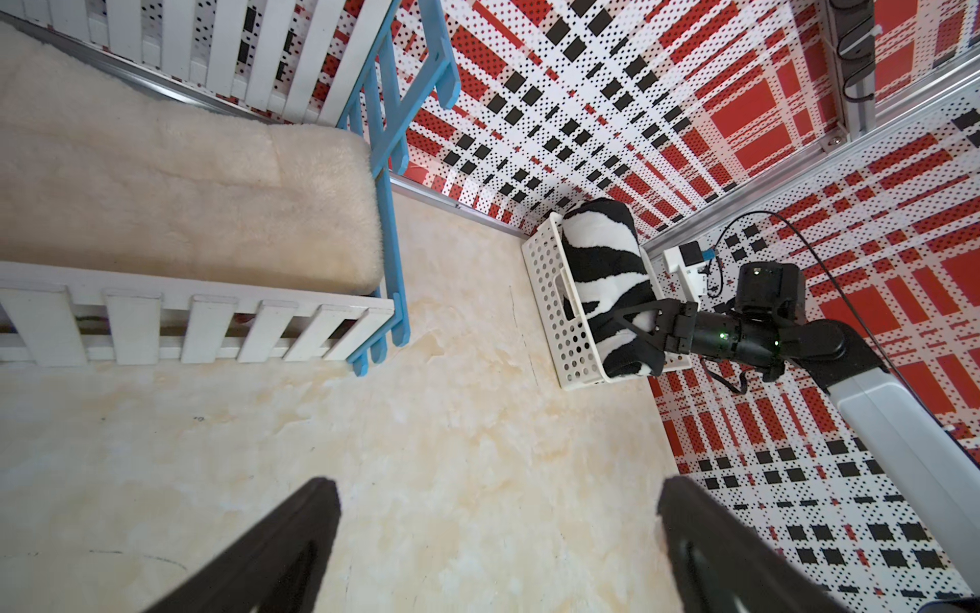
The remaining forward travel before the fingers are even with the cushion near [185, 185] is 7 in.
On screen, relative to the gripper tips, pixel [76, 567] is lower.
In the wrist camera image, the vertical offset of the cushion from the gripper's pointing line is 2 in up.
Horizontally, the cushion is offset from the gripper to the left.
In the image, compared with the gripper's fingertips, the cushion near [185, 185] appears higher.
